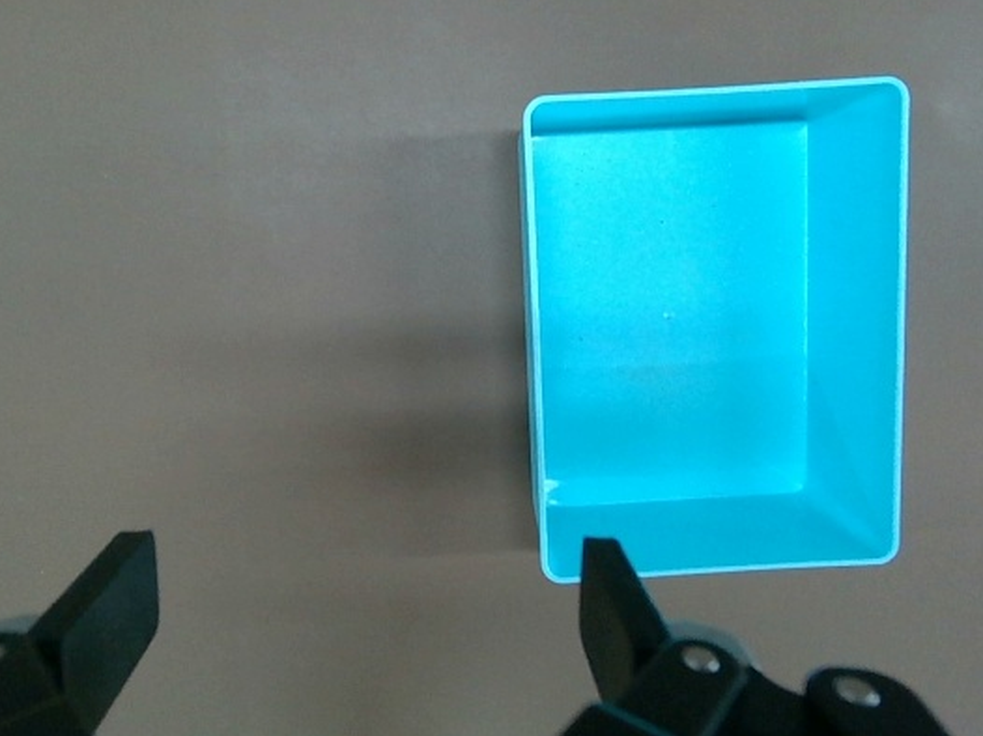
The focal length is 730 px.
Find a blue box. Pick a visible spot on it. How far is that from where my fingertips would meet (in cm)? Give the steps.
Where the fingertips would meet: pixel (375, 555), depth ≈ 16.4 cm
Blue box: pixel (716, 94), depth ≈ 45.6 cm
Forward = object depth - fingertip depth = 45.6 - 16.4 = 29.2 cm
Right of the fingertips ≈ 19.7 cm
Down from the fingertips ≈ -18.5 cm
Total distance = sqrt(forward^2 + right^2 + down^2) = sqrt(29.2^2 + 19.7^2 + (-18.5)^2) = 39.8 cm
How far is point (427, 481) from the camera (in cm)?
58.2
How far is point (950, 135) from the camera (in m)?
0.55
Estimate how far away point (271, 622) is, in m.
0.60
